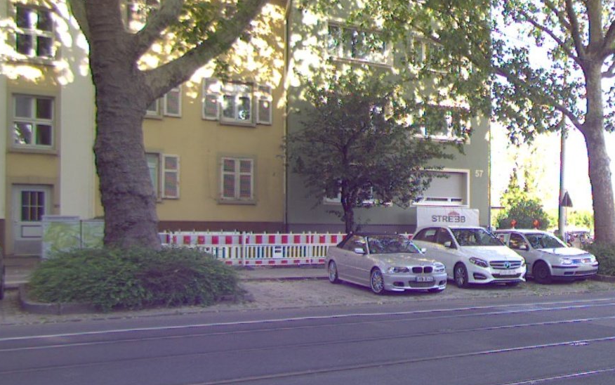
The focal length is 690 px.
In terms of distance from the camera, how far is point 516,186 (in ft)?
212

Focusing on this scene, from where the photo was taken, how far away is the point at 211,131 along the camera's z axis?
91.9ft

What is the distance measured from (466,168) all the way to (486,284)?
15.4m

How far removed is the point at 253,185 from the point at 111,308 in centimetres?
1551

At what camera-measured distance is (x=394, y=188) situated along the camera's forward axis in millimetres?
26417

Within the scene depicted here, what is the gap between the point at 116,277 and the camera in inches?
546

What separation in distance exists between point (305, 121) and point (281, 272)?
310 inches

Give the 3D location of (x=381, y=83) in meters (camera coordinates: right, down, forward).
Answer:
(2.91, -4.05, 27.10)

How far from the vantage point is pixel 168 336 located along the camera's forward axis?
9016 mm

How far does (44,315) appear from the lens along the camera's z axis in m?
12.7

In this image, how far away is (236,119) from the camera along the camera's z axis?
2834cm

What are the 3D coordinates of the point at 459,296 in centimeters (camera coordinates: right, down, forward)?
(313, 208, 1399)

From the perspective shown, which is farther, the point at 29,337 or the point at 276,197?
the point at 276,197

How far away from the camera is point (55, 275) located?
13.7m

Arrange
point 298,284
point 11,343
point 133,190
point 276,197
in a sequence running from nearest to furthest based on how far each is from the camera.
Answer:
1. point 11,343
2. point 133,190
3. point 298,284
4. point 276,197

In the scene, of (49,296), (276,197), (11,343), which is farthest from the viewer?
(276,197)

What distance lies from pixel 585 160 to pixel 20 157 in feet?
61.6

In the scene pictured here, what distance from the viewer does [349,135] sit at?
25679 mm

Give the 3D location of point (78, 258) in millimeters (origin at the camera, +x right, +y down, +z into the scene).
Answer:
(-4259, 1231, 14477)

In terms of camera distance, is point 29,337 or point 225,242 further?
point 225,242

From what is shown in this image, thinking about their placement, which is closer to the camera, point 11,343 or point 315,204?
point 11,343

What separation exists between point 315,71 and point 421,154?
18.8ft

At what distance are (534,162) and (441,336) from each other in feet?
190
